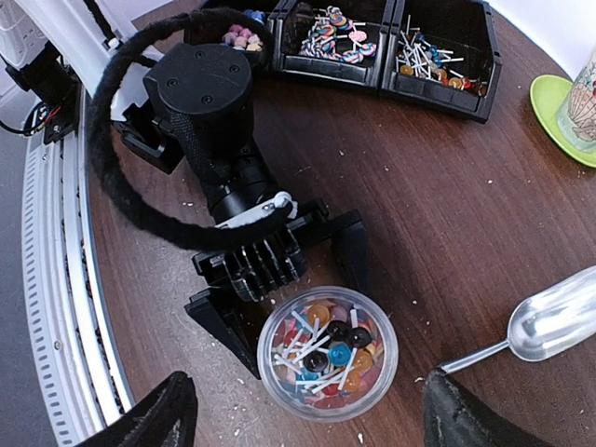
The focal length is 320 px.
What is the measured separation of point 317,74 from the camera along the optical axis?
1.031 ft

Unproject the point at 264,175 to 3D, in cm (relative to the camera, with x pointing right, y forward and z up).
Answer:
(-2.9, 23.3, 3.4)

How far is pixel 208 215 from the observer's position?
29.9 cm

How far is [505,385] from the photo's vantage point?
21.5 centimetres

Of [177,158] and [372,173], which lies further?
[372,173]

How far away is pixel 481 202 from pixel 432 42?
0.238 meters

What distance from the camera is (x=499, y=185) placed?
0.284m

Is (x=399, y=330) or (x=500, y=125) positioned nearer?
(x=399, y=330)

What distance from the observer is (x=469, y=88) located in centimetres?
31.9

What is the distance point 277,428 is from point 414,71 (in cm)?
39.3

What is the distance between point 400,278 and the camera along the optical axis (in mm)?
261

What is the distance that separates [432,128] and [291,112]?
157mm

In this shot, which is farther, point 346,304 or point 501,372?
point 501,372

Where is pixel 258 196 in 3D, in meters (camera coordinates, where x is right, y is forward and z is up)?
(-0.031, 0.222, 0.017)

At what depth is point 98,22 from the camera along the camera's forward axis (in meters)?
0.155

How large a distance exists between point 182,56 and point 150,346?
9.67 inches

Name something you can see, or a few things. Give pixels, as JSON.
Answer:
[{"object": "candies", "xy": [326, 352]}]

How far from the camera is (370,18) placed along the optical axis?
38.1 cm
